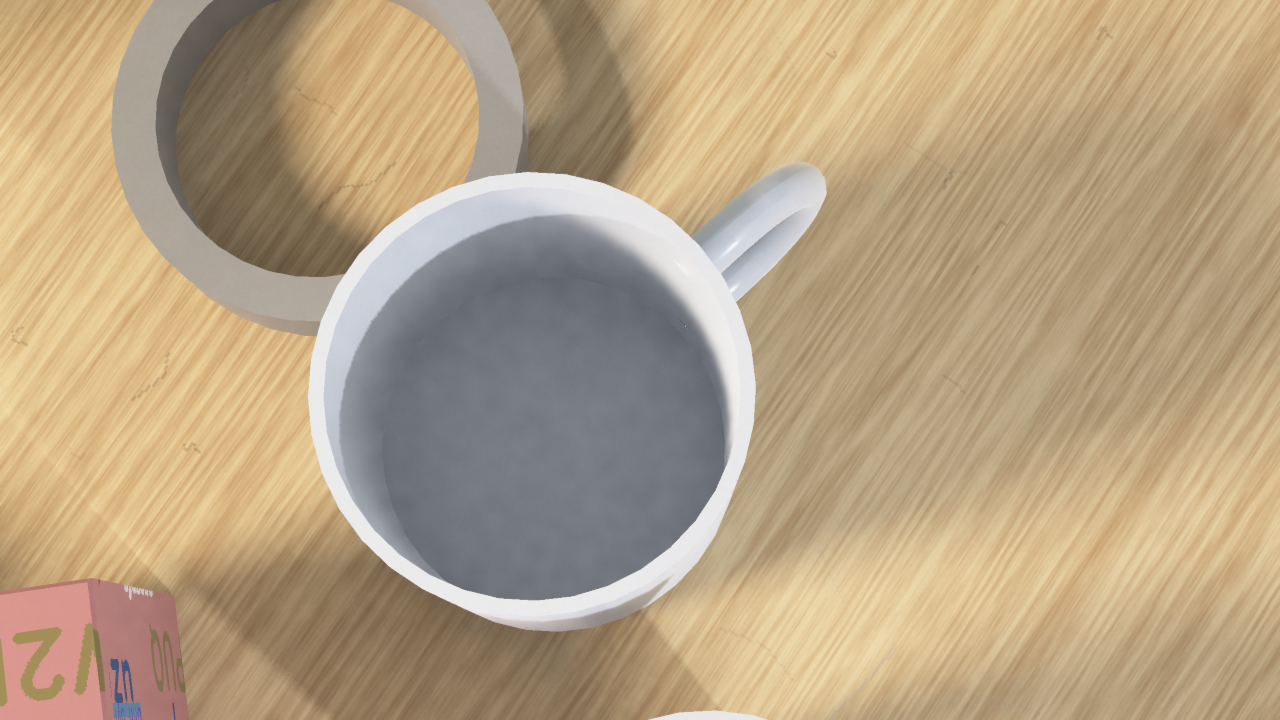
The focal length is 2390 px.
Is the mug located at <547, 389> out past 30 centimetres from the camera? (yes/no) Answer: Yes
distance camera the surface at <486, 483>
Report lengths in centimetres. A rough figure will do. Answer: About 57 centimetres
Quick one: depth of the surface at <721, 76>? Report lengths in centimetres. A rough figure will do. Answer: About 59 centimetres
